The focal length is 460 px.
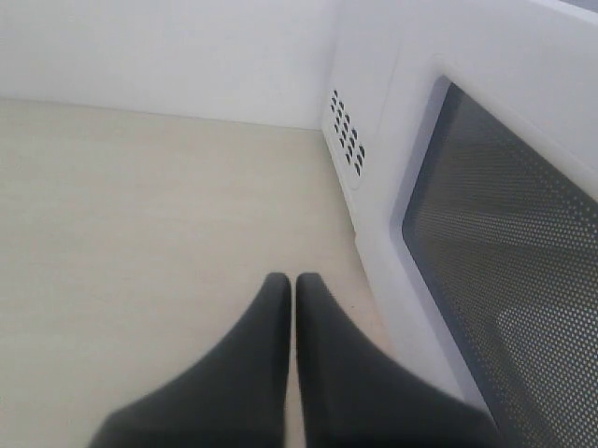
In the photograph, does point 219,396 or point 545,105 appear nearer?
point 219,396

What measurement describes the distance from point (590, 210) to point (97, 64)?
1.960 ft

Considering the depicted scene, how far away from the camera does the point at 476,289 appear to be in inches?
10.04

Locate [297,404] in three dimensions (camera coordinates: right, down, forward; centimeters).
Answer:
(0.0, 4.4, 10.1)

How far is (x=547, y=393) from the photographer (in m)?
0.20

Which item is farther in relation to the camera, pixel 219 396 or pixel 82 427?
pixel 82 427

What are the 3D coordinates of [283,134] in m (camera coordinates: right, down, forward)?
(-0.020, -0.099, 0.664)

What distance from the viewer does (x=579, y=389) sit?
18.5 cm

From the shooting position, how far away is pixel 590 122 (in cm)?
17.4

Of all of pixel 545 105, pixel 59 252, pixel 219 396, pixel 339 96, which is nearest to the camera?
pixel 219 396

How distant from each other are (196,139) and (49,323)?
0.33 m

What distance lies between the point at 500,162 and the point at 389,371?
0.658 ft

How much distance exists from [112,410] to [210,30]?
1.508 feet

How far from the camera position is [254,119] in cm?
66.9

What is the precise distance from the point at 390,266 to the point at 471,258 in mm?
103

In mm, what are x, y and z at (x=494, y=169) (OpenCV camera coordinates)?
(105, -18, 246)

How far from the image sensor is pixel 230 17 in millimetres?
578

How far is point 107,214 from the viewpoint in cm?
45.1

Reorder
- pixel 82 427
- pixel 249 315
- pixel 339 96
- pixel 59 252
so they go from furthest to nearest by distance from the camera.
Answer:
pixel 339 96, pixel 59 252, pixel 82 427, pixel 249 315

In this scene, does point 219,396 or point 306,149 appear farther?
point 306,149

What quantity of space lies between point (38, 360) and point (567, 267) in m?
0.32

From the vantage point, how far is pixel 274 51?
23.93 inches

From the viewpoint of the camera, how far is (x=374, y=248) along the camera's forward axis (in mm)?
401
